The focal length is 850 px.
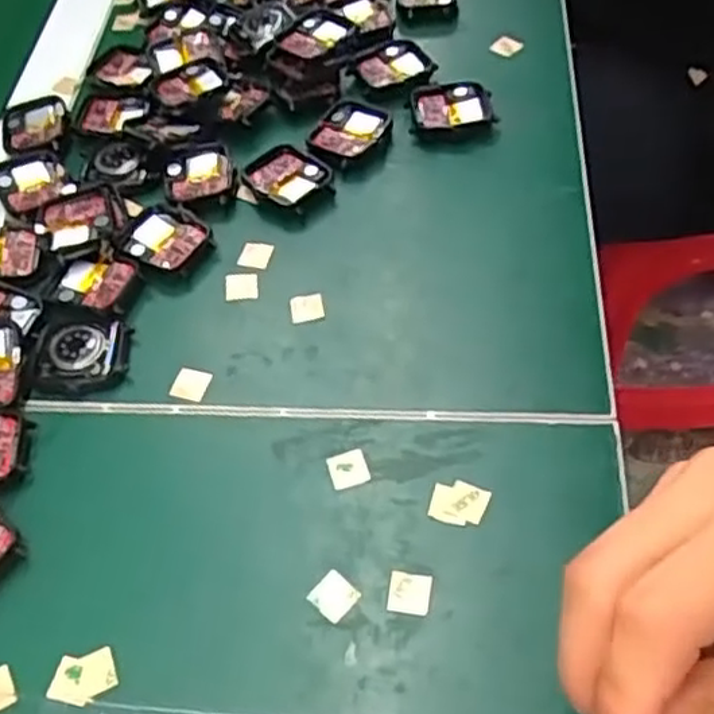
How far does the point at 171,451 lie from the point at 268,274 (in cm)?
10.7

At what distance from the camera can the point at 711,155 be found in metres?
0.752

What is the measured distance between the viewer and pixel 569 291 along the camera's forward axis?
41.3cm

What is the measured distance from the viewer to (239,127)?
481mm

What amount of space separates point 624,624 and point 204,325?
253mm

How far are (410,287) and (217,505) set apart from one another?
0.144 metres

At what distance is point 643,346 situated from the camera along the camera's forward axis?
134.1 centimetres

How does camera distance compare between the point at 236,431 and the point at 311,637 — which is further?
the point at 236,431

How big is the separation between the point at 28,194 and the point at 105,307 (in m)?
0.101

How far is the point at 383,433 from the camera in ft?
1.196

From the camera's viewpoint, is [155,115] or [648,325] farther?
[648,325]

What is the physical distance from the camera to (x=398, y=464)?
0.354 m

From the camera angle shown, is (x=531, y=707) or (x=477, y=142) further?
(x=477, y=142)

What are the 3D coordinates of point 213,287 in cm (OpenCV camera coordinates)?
(-7.2, -3.4, 42.1)

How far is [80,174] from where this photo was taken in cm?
46.7

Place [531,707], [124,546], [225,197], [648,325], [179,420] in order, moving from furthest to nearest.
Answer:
[648,325] > [225,197] > [179,420] > [124,546] > [531,707]

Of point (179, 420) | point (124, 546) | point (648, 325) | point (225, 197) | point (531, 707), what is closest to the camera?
point (531, 707)

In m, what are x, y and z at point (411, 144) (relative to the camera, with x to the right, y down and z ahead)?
(0.030, -0.118, 0.475)

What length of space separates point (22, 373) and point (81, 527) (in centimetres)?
8.2

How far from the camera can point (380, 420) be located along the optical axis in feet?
1.208

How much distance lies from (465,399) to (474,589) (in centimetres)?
8.5

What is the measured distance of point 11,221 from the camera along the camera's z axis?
1.452ft

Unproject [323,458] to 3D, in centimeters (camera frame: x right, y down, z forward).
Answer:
(-1.4, 4.3, 35.8)
